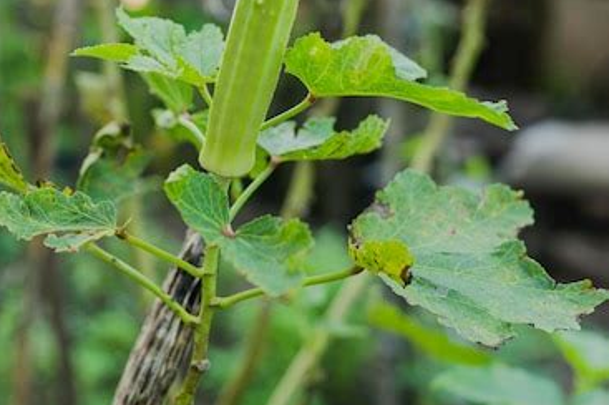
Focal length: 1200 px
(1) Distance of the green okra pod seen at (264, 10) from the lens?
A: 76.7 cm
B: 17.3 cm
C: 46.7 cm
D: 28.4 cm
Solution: C
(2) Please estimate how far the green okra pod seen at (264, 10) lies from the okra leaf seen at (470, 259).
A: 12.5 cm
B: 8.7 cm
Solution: A
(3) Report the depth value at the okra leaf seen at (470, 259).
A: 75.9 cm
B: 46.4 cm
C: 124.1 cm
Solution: B
